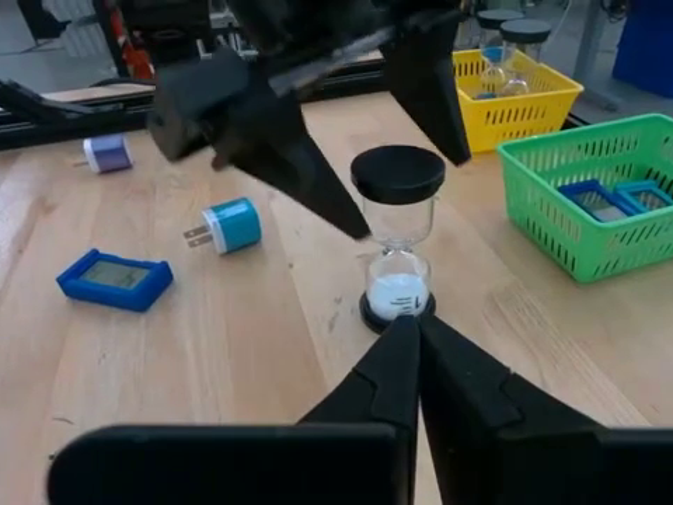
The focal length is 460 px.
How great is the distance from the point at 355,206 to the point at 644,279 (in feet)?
0.672

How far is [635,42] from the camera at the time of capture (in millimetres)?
2511

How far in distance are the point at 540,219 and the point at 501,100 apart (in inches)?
5.69

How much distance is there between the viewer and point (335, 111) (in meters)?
0.539

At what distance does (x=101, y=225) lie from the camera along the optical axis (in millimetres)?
383

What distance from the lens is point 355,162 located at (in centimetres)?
22.5

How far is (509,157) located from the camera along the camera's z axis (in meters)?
0.304

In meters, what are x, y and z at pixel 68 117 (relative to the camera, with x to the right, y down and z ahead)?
(-0.289, -0.146, 0.516)

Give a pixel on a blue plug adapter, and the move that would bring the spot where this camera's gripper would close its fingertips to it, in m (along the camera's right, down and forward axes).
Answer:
[230,223], offset (-0.092, -0.040, 0.218)

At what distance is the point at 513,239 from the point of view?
32.5 centimetres

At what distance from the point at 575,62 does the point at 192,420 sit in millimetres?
3295

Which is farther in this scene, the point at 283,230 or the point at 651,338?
the point at 283,230

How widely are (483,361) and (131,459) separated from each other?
0.192 ft

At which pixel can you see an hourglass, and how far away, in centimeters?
[398, 240], 22.9 centimeters

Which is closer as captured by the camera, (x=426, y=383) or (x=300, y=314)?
(x=426, y=383)

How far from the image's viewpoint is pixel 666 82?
94.29 inches

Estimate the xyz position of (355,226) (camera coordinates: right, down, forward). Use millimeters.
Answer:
(9, -12, 216)

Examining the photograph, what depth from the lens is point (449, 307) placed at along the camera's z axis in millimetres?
277

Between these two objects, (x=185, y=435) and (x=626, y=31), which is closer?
(x=185, y=435)
